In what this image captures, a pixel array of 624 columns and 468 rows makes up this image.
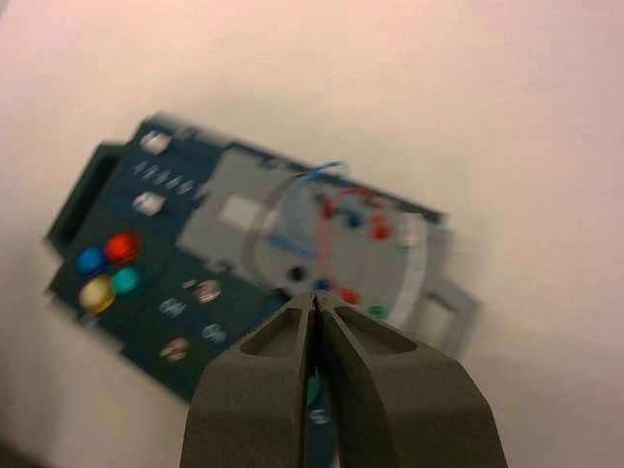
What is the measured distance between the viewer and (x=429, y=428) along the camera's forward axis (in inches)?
2.79

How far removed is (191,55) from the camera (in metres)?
0.537

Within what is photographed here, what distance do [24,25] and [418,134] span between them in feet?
2.208

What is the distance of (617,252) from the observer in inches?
13.85

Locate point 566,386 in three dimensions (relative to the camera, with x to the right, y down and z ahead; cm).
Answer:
(20.0, 12.0, 33.4)

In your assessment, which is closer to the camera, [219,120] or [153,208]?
[153,208]

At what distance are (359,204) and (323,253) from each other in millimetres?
49

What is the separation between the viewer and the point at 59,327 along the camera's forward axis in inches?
18.65

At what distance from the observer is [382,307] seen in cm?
30.3

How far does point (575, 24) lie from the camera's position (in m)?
0.414

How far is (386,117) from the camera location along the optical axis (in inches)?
17.28

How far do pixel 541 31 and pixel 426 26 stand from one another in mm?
113

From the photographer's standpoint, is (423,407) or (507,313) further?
(507,313)

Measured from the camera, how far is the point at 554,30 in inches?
16.46

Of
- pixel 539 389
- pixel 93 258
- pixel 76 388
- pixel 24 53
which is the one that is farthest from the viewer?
pixel 24 53

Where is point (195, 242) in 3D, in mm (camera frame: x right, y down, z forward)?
(-102, 7, 359)

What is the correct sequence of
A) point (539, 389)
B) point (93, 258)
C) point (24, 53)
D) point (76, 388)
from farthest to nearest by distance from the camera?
point (24, 53)
point (76, 388)
point (93, 258)
point (539, 389)

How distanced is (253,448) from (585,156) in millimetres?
413

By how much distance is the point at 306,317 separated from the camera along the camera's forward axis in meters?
0.113

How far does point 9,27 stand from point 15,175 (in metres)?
0.298

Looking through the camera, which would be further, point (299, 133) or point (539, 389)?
point (299, 133)

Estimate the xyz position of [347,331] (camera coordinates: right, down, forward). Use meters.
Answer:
(0.008, 0.023, 0.100)

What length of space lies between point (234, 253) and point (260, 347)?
259 mm
